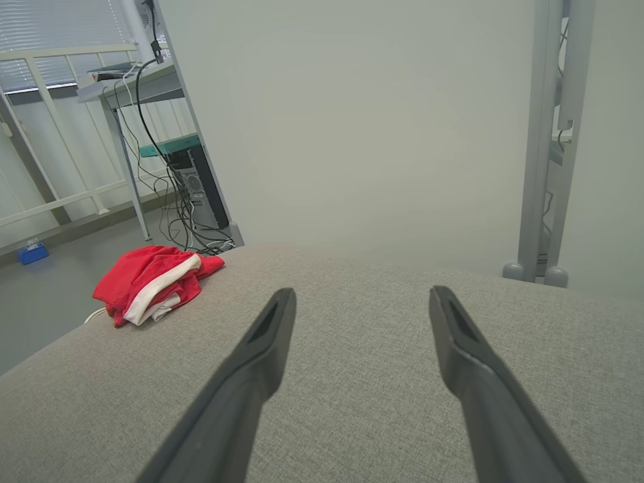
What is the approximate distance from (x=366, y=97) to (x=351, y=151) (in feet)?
0.401

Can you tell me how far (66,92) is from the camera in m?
2.362

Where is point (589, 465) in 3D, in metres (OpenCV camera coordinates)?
(0.157, 0.132, 0.164)

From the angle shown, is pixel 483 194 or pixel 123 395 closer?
pixel 123 395

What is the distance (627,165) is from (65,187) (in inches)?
117.95

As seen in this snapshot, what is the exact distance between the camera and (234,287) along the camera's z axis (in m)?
0.488

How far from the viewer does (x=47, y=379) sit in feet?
1.291

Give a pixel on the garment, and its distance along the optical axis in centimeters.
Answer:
[151,283], 44.1 centimeters

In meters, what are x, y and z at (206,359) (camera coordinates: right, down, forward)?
(-0.119, 0.122, 0.344)

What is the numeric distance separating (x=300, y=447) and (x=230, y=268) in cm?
37.4

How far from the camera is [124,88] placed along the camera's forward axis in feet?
4.648

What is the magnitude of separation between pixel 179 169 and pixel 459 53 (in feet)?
5.297

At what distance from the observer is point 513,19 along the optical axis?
19.13 inches

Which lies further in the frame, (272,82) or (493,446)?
(272,82)

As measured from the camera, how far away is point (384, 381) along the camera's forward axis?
0.859 ft

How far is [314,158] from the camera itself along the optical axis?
0.868 meters

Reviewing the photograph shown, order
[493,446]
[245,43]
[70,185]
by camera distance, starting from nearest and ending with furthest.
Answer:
1. [493,446]
2. [245,43]
3. [70,185]

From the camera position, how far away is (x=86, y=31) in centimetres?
237.1
